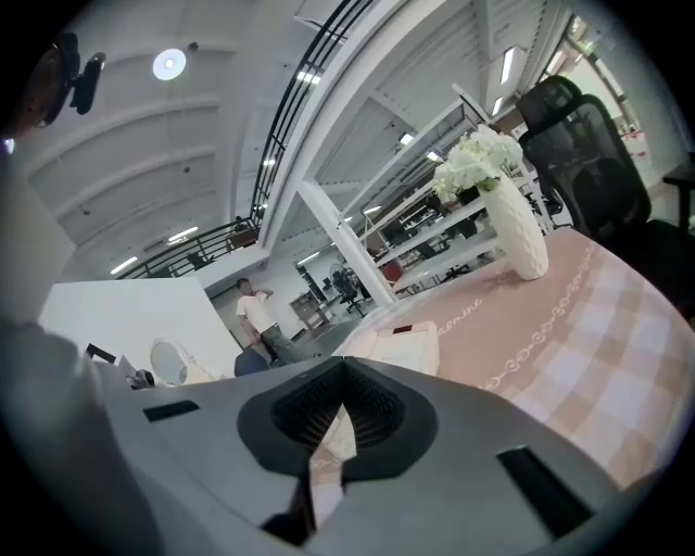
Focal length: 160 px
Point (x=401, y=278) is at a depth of 239 centimetres.
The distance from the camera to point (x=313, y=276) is 561 centimetres.
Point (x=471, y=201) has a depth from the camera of 159 centimetres.
